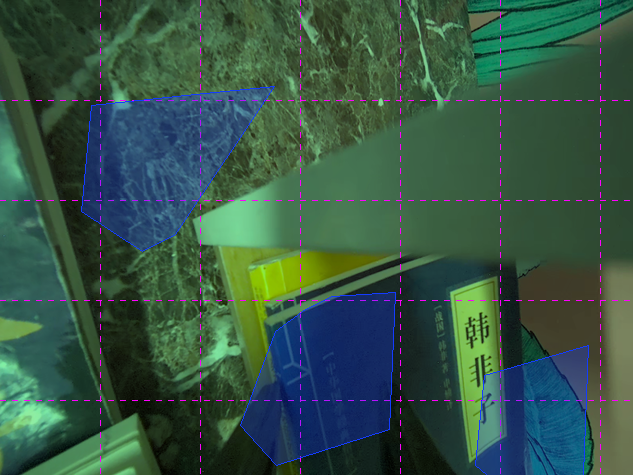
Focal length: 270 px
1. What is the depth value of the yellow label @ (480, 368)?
It's about 5.3 inches away.
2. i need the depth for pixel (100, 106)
That's 4.8 inches.
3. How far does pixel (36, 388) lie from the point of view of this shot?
About 3.7 inches from the camera.
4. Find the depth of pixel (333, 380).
Looks like 3.8 inches.
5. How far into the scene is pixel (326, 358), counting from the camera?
Around 3.8 inches.
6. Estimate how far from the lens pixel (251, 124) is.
It's about 6.3 inches away.
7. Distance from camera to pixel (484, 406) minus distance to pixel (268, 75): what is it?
Depth difference is -1.2 inches.
